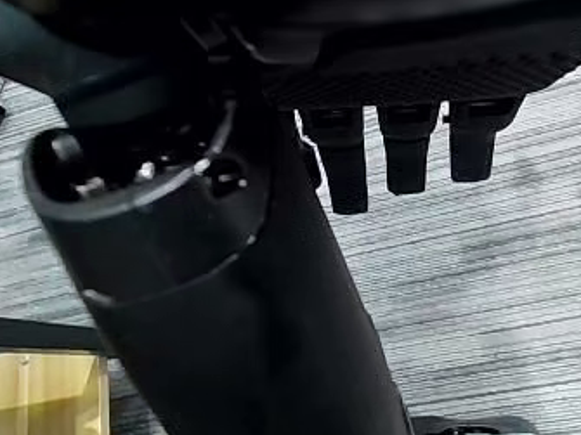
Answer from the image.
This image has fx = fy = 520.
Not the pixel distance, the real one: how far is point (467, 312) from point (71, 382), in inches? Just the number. 17.1
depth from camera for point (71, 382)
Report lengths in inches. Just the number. 23.0
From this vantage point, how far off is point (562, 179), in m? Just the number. 0.569
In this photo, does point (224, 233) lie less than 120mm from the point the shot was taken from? yep
